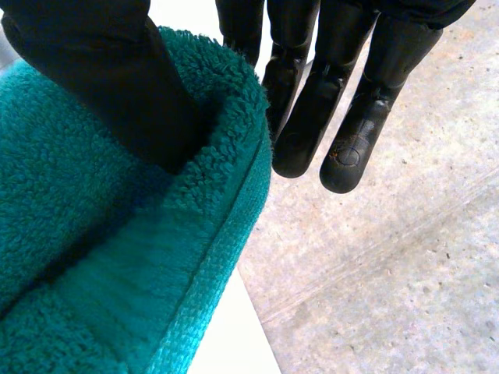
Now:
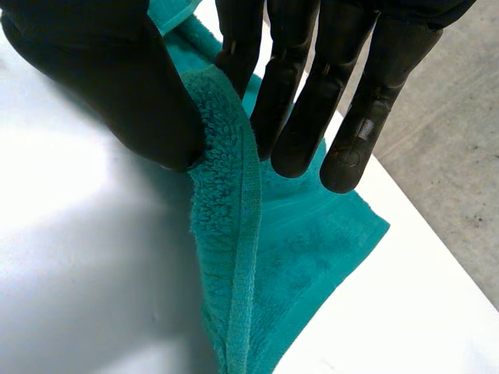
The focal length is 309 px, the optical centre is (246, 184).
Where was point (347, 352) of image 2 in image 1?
out of view
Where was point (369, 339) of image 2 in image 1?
out of view
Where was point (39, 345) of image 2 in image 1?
out of view
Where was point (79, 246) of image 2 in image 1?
out of view
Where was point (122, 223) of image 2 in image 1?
out of view
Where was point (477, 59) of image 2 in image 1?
[342, 256]
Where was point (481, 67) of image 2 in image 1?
[344, 263]
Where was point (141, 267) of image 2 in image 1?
out of view
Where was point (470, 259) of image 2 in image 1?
out of view
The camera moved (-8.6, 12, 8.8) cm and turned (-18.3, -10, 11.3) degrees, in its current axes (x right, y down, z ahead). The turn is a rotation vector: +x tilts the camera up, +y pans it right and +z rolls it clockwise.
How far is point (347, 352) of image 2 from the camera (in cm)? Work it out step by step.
Same point in image 1: out of view, so can't triangulate
Depth ~ 23.3 cm
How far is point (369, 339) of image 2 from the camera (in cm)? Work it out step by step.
Same point in image 1: out of view, so can't triangulate
Depth ~ 25.7 cm
